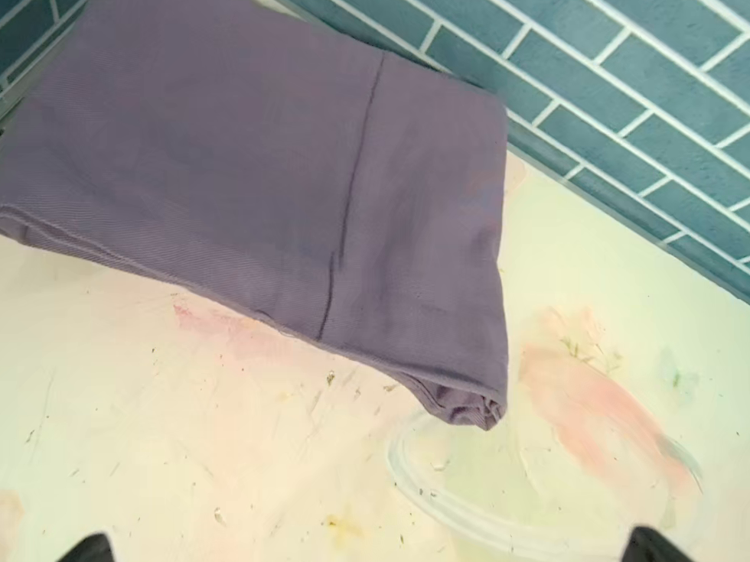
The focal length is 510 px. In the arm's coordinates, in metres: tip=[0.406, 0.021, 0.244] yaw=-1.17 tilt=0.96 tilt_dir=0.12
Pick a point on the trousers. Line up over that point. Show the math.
Trousers: pixel (255, 177)
Spot straight below the gripper: (223, 504)
Gap right in the picture ≈ -0.003 m
Gap up in the picture ≈ 0.188 m
Picture right, in the arm's axes = (cos(yaw), sin(yaw)) = (cos(-1.17), sin(-1.17)) = (0.390, -0.921)
Picture up, in the arm's axes = (-sin(yaw), cos(yaw)) = (0.921, 0.390)
Move = gap right × picture right + gap up × picture up = -0.003 × (0.390, -0.921) + 0.188 × (0.921, 0.390) = (0.172, 0.076) m
Goal = tip + move = (0.406, 0.021) + (0.172, 0.076) = (0.578, 0.097) m
Length of the move = √(0.172² + 0.076²) = 0.188 m
Lined up already (within 0.02 m)? 0.188 ≥ 0.02, so no
